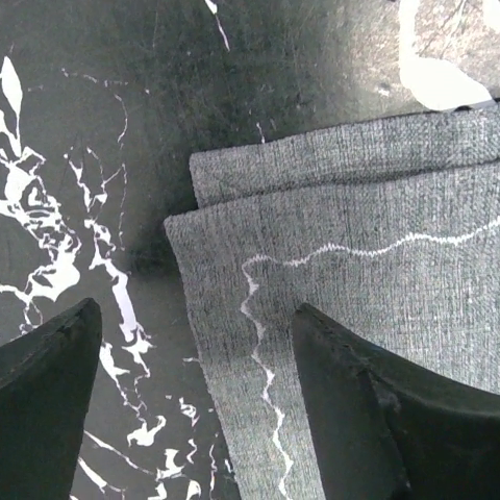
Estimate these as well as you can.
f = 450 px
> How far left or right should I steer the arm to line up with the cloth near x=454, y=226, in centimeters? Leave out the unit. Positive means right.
7.8
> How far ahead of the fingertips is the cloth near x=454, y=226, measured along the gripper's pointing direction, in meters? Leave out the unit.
0.010
